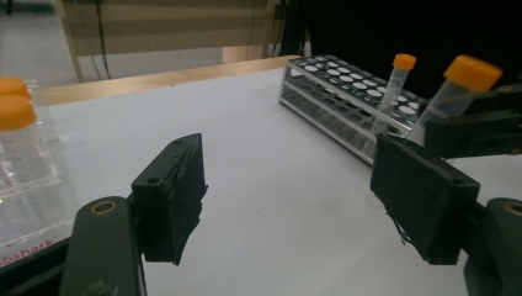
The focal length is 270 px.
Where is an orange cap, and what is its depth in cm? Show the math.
Position in the image: (470, 72)
Opposite edges: (452, 63), (493, 83)
Span in the image = sqrt((493 - 452)**2 + (83 - 63)**2) = 46 px
Physical span ~ 2.1 cm
Distance from the camera = focal length * physical span / span in the image = 270 * 2.1 / 46 = 12.3 cm
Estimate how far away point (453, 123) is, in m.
0.138
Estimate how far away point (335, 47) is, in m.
1.378
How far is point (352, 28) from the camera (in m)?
1.244
